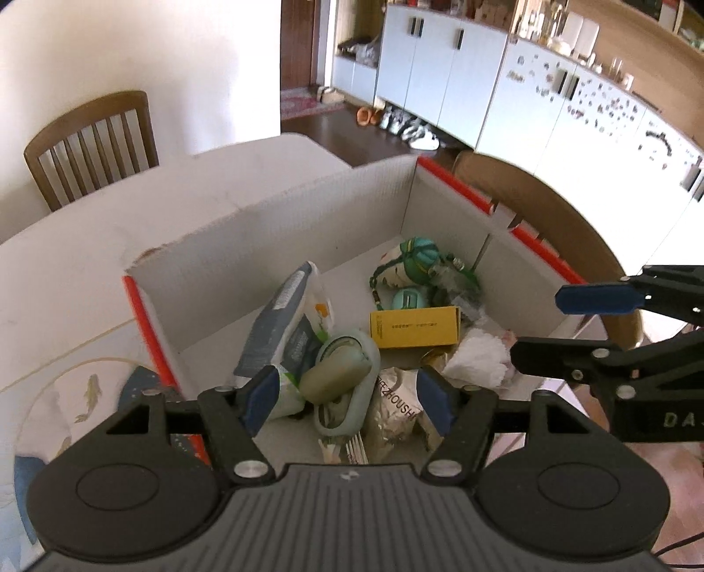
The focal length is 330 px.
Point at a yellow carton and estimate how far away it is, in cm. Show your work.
Position in the image: (423, 326)
Edges: (370, 330), (458, 325)
Size in pixels = √((458 − 370)² + (330 − 325)²) = 88 px
Real size ≈ 7.1 cm
Depth = focal length × real size / size in pixels = 330 × 7.1 / 88 = 26.6 cm
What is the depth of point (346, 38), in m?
2.299
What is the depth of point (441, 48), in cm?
159.0
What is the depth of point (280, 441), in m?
0.230
